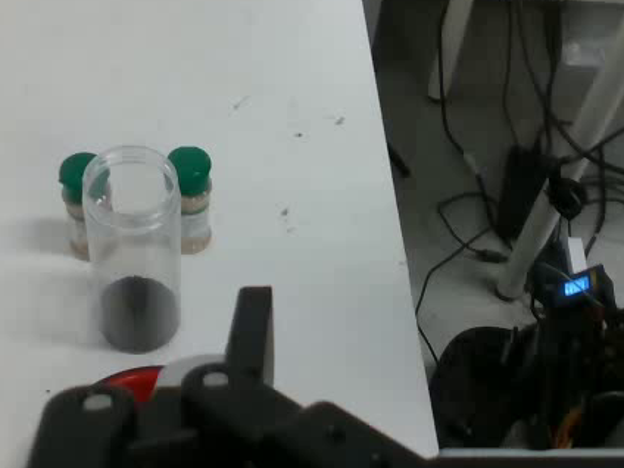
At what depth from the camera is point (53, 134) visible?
840mm

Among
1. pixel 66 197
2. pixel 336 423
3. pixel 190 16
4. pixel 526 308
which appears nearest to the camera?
pixel 336 423

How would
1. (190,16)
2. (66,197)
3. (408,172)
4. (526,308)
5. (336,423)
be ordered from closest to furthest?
(336,423) < (66,197) < (190,16) < (526,308) < (408,172)

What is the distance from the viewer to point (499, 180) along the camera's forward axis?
64.09 inches

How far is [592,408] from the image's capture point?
966 millimetres

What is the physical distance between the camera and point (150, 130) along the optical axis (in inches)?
33.67

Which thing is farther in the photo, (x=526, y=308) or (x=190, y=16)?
(x=526, y=308)

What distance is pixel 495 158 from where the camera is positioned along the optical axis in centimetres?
166.0

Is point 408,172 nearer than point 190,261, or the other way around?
point 190,261

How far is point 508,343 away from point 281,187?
471 millimetres

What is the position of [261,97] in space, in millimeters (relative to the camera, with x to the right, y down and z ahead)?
(-51, -138, 896)

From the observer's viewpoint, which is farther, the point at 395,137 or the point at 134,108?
the point at 395,137

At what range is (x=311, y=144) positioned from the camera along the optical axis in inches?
34.09

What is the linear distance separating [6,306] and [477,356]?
0.66m

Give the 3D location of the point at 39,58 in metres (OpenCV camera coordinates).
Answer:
(-0.273, -0.176, 0.895)

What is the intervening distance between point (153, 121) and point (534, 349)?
20.82 inches

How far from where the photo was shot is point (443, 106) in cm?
167.4

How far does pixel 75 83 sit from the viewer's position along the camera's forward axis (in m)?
0.88

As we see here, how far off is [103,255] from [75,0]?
43.0 centimetres

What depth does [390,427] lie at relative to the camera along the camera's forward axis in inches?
27.66

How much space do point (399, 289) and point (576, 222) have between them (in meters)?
0.87

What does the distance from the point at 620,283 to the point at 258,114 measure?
0.85m

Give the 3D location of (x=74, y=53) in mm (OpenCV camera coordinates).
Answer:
(-240, -183, 904)
